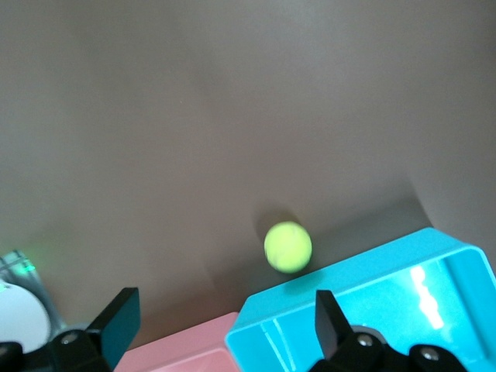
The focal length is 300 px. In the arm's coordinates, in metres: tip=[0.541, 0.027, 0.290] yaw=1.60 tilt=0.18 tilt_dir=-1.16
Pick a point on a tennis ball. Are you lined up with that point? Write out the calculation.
Tennis ball: pixel (287, 247)
Going straight down, the gripper lands at: (272, 193)
Offset right in the image ~ 0.025 m
Offset up in the image ~ -0.071 m
Image right, in the arm's axes = (cos(yaw), sin(yaw)) = (cos(1.60), sin(1.60)) = (-0.029, 1.000)
Image up, in the arm's axes = (-sin(yaw), cos(yaw)) = (-1.000, -0.029)
Move = offset right * image right + offset up * image up = 0.025 * (-0.029, 1.000) + (-0.071) * (-1.000, -0.029) = (0.070, 0.027) m
Goal = tip + move = (0.541, 0.027) + (0.070, 0.027) = (0.611, 0.054) m
Distance to move = sqrt(0.070**2 + 0.027**2) = 0.075 m
Lined up (within 0.02 m)? 0.075 >= 0.02, so no
